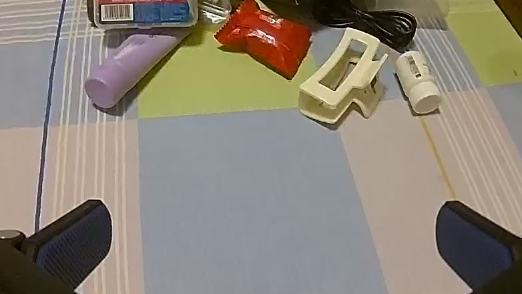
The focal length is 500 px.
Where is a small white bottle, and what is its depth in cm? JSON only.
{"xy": [417, 83], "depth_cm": 37.5}
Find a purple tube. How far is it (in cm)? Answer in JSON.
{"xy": [128, 69], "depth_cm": 35.9}
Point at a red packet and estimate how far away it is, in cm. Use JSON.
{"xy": [264, 37], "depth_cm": 39.5}
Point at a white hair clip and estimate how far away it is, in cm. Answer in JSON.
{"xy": [343, 77], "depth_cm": 37.5}
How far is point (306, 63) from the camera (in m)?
0.411
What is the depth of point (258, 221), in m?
0.314
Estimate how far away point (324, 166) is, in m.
0.346
